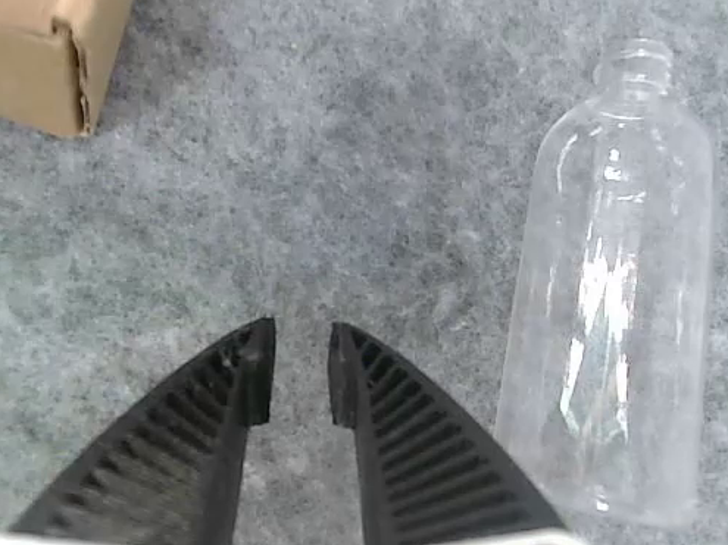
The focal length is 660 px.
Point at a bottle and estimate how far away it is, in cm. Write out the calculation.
Pixel: (597, 417)
Opposite edges: (592, 509), (627, 39)
Size in the image = √((627 - 592)² + (509 - 39)²) = 471 px
Actual size ≈ 13.2 cm
Depth = focal length × actual size / size in the image = 660 × 13.2 / 471 = 18.5 cm
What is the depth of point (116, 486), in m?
0.085
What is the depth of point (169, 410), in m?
0.100
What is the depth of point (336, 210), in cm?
16.1
